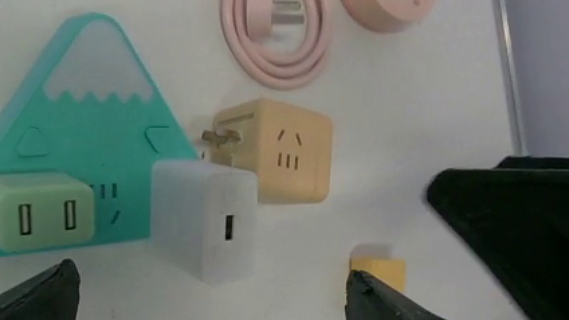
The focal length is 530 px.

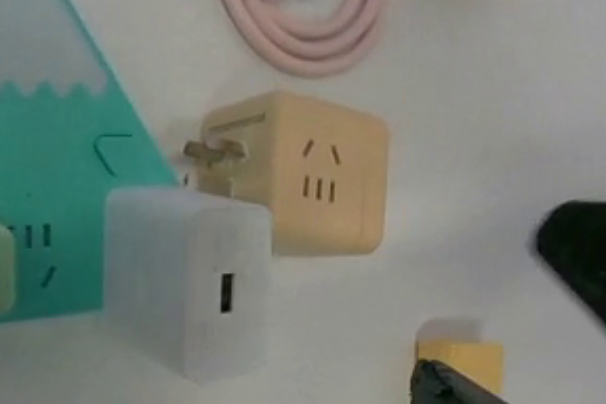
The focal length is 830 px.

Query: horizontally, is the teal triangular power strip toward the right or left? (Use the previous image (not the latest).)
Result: left
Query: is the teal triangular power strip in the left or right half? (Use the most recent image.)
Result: left
